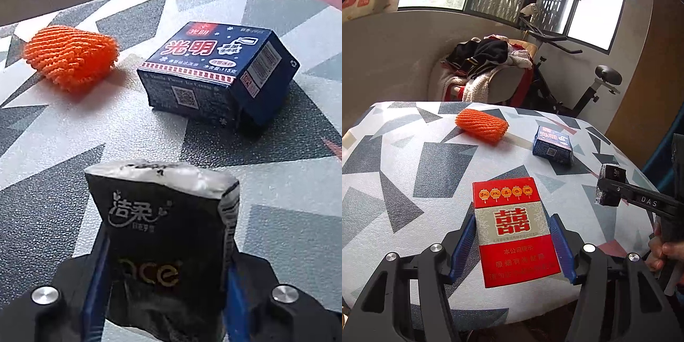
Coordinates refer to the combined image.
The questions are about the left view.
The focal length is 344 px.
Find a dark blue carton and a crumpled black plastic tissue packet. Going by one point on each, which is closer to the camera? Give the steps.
Dark blue carton: at (217, 74), depth ≈ 23.0 cm
Crumpled black plastic tissue packet: at (164, 241), depth ≈ 9.8 cm
Compare the depths: 9.8 < 23.0
Closer to the camera: crumpled black plastic tissue packet
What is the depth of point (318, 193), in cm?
19.1
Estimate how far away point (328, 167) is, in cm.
20.1
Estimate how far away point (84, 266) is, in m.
0.09
